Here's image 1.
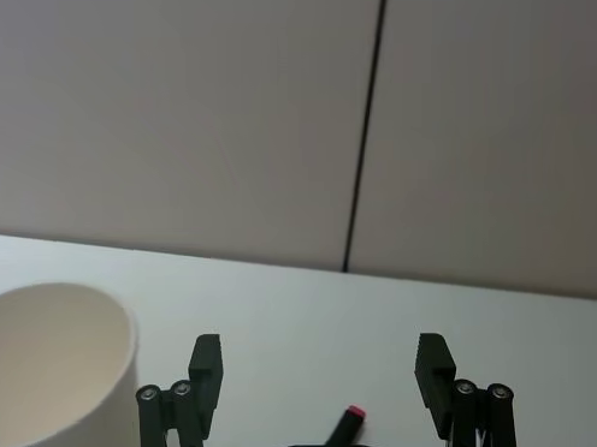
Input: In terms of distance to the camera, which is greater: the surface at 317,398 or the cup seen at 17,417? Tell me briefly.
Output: The surface at 317,398, by depth.
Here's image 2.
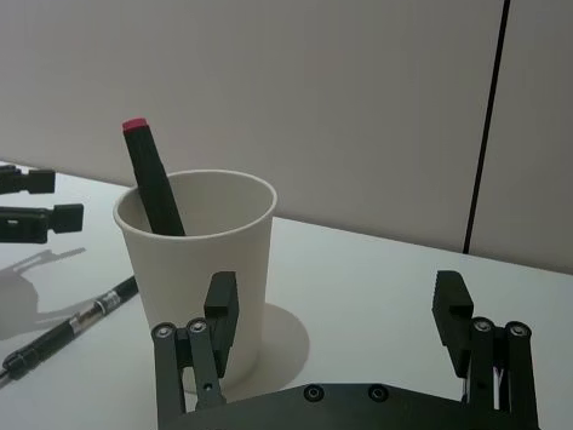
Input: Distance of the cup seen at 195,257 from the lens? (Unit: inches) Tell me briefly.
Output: That's 9.2 in.
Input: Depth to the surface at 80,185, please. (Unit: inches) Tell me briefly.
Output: The camera is 22.1 in from the surface at 80,185.
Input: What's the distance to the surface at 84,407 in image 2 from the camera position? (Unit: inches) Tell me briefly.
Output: Its depth is about 11.1 in.
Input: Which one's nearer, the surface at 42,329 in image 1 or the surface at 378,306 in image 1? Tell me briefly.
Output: the surface at 42,329 in image 1
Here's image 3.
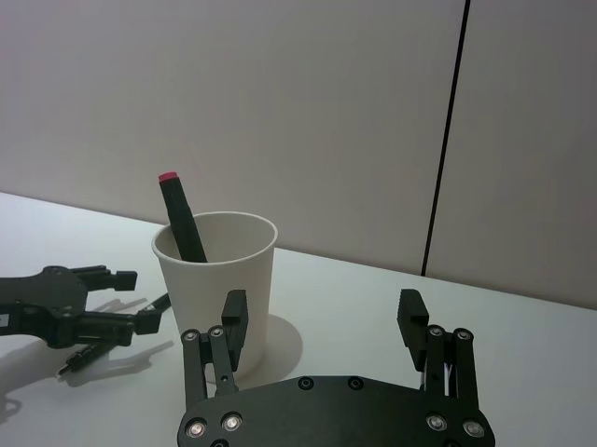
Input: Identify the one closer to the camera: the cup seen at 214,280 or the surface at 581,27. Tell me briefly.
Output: The cup seen at 214,280 is closest.
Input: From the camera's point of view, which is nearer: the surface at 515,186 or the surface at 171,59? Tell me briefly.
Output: It's the surface at 515,186.
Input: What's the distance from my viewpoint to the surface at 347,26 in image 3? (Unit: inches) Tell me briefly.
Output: About 14.2 in from the camera.
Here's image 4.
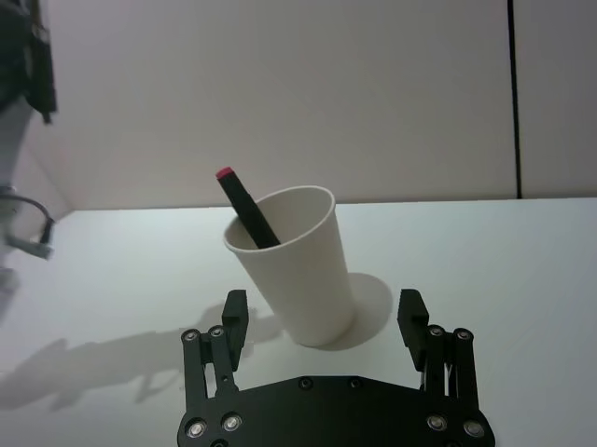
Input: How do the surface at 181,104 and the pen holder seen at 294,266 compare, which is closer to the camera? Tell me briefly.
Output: Pretty sure it's the pen holder seen at 294,266.
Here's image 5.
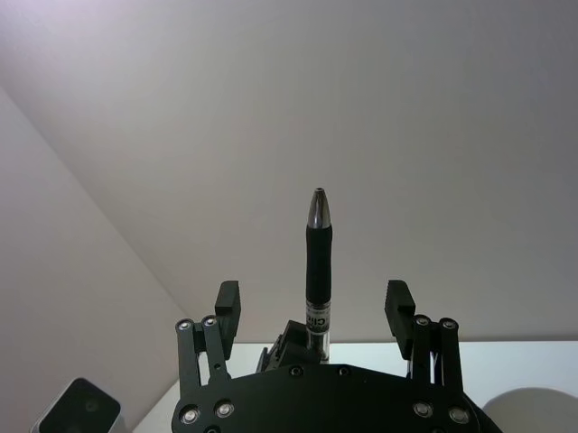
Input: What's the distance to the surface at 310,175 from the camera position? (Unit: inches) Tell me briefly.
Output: 18.2 in, roughly.
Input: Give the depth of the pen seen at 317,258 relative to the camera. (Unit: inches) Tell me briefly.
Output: It's roughly 6.1 in from the lens.
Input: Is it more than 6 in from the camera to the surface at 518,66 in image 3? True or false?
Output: true
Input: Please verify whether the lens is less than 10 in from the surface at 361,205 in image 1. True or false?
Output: false
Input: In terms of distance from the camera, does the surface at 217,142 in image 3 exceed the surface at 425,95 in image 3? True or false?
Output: true
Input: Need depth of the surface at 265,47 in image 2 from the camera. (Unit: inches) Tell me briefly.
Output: Roughly 16.6 in.
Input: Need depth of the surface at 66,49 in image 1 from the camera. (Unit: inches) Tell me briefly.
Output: 13.0 in or so.
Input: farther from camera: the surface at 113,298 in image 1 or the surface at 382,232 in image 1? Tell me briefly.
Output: That would be the surface at 382,232 in image 1.
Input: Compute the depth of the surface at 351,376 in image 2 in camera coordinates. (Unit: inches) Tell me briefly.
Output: About 11.8 in.
